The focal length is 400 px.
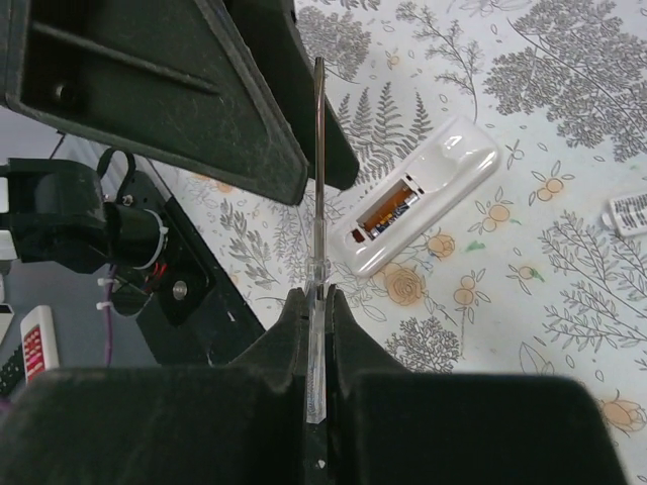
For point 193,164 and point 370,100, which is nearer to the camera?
point 193,164

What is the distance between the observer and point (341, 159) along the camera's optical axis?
164 mm

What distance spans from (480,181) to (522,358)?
0.117 m

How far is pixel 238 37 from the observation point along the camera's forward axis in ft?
0.349

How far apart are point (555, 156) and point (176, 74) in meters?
0.240

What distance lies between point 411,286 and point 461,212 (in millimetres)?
63

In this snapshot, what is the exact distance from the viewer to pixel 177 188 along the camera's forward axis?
1.437 feet

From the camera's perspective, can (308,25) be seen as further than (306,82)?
Yes

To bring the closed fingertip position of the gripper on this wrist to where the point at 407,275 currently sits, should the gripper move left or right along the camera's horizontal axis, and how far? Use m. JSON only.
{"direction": "right", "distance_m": 0.063}

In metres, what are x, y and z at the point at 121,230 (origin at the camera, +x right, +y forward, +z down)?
(-0.192, 0.376, -0.015)

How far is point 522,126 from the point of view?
26.7 cm

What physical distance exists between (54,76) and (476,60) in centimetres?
27.6

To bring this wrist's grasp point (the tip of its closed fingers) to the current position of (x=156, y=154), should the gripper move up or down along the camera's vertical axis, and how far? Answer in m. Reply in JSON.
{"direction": "up", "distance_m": 0.045}

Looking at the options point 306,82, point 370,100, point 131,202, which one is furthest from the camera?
point 131,202

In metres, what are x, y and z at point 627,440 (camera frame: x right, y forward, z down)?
(0.165, 0.213, 0.105)

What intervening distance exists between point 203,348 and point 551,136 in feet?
1.110

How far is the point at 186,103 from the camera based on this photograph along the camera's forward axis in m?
0.108

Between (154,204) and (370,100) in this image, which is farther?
(154,204)

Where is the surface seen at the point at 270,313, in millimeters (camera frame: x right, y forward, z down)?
(-47, 347, 58)

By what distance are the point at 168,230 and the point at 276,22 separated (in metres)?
0.307

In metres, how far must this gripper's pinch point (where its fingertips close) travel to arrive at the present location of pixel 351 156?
0.060

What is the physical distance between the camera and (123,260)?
38.9 cm

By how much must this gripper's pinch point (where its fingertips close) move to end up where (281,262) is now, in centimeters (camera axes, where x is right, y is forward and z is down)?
(-3.6, 20.1, -0.6)

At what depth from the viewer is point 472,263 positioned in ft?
0.882

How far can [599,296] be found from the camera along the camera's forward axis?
230 mm

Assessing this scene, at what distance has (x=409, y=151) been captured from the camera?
0.306 meters

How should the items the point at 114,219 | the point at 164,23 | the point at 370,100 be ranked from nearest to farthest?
1. the point at 164,23
2. the point at 370,100
3. the point at 114,219
